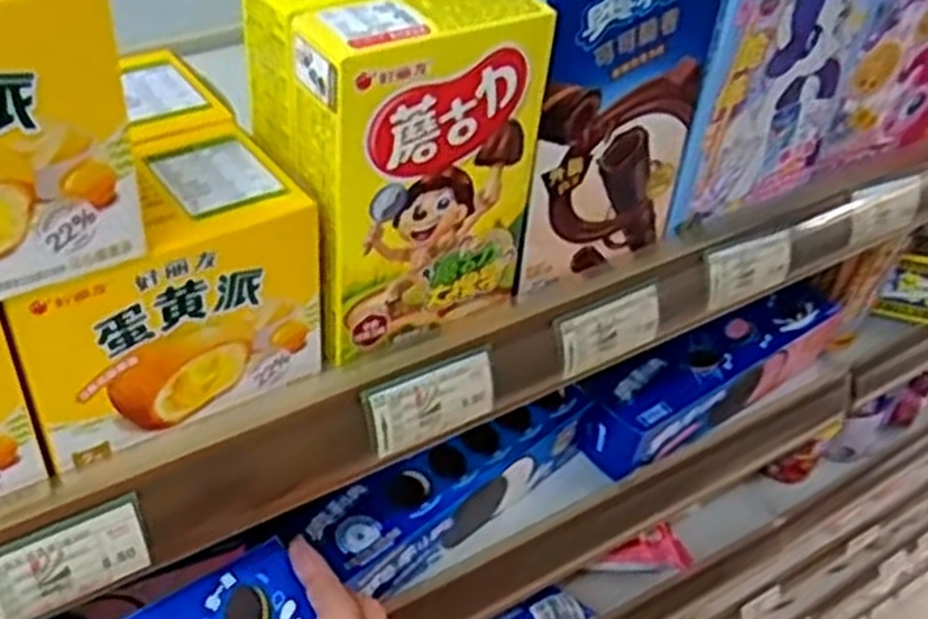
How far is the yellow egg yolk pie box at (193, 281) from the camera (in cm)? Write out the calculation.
Edge pixels: (10, 346), (319, 223)
Real span: about 12.0 cm
Span in pixels = sqrt((319 - 10)^2 + (346 - 223)^2) = 333 px
Focal length: about 960 px
Depth = focal length * real span / span in pixels = 960 * 12.0 / 333 = 34.6 cm
